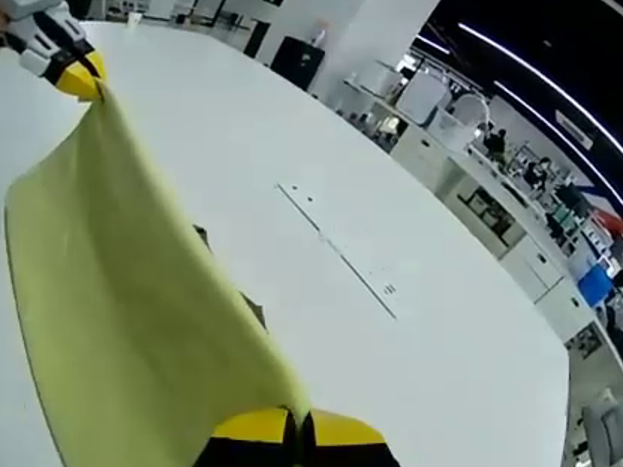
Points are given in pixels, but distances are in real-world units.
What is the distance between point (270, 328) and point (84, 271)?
7.19 inches

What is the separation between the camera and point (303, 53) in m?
2.404

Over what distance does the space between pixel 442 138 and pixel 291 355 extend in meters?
2.251

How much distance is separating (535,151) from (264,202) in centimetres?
699.2

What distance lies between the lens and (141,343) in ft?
0.514

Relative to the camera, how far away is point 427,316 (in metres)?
0.441

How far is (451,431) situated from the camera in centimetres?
29.5

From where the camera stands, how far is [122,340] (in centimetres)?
16.3

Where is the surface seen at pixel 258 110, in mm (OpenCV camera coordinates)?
(-134, -325, 774)

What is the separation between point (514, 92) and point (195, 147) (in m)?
7.177

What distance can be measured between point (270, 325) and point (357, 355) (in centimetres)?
10.3

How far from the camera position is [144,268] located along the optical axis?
0.160m

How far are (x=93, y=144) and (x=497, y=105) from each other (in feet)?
24.233

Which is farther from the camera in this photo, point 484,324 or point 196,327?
point 484,324

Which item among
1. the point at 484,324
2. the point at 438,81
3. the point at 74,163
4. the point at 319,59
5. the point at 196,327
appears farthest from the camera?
the point at 319,59

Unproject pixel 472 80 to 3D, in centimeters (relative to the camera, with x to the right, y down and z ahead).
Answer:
(351.5, -340.3, 567.7)

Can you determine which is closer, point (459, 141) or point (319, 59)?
point (459, 141)

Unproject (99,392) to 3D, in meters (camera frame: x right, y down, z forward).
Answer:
(-0.137, 0.101, 0.151)

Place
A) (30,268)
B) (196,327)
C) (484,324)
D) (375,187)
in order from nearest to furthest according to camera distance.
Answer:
(196,327) < (30,268) < (484,324) < (375,187)

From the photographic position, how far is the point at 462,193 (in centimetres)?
419.5

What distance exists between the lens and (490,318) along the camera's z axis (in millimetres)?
541

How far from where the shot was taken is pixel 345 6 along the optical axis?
2290mm

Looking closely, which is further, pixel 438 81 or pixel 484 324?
pixel 438 81
